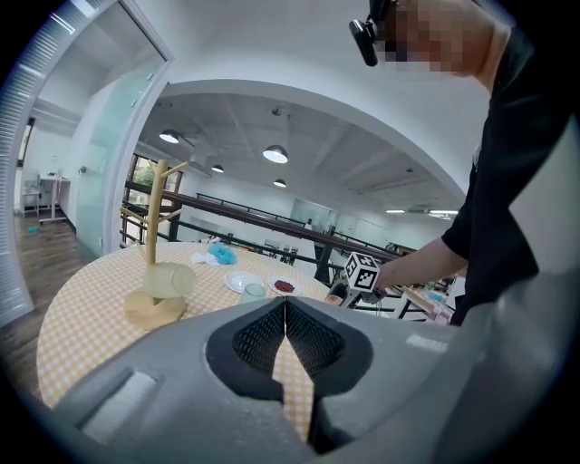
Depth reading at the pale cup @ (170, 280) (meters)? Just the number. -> 0.19
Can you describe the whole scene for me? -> A gripper is pointed at a round table with a yellow and white checked cloth, which holds a wooden stand, clear cups and plates. A person in dark clothing stands on the right, holding something with a black and white patterned cube on it. Behind them is a bright indoor space with railings, hanging lights and a glass door on the left.
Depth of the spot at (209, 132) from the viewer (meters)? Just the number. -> 4.01
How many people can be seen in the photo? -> There is one person in view.
